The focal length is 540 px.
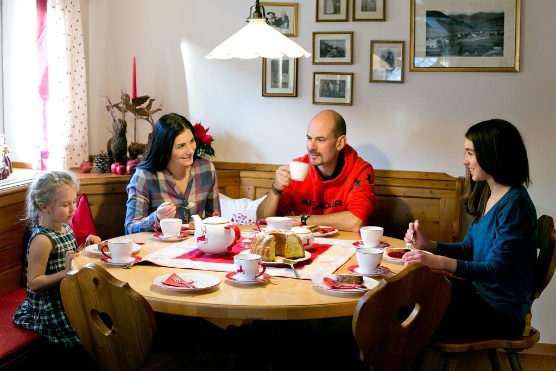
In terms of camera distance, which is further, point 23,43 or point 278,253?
point 23,43

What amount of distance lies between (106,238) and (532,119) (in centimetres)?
268

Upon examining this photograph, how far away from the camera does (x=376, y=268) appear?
1853 mm

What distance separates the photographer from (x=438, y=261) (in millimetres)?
1925

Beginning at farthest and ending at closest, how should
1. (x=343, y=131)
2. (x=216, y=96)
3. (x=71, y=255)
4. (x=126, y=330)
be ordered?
(x=216, y=96), (x=343, y=131), (x=71, y=255), (x=126, y=330)

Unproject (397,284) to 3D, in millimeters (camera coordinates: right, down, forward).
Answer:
(326, 269, 1479)

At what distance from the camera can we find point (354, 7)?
11.1ft

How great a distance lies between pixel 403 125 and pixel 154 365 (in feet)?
7.27

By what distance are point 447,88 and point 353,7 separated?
77 centimetres

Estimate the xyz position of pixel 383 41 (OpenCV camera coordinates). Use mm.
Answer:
(650, -890, 3361)

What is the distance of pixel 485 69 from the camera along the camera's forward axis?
324 cm

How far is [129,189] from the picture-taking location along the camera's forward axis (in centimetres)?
273

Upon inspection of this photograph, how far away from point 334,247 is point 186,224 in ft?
2.76

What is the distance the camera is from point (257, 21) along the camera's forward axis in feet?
7.66

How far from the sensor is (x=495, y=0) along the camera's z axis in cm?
320

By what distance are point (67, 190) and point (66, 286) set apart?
69cm

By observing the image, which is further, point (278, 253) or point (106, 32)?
point (106, 32)

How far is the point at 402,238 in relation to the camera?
3.41 m

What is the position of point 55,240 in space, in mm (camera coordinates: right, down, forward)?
(-896, 221, 2189)

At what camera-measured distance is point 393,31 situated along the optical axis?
3.35 metres

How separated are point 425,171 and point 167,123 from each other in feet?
5.34

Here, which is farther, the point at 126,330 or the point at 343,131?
the point at 343,131

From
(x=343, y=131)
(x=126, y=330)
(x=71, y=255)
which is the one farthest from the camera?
(x=343, y=131)
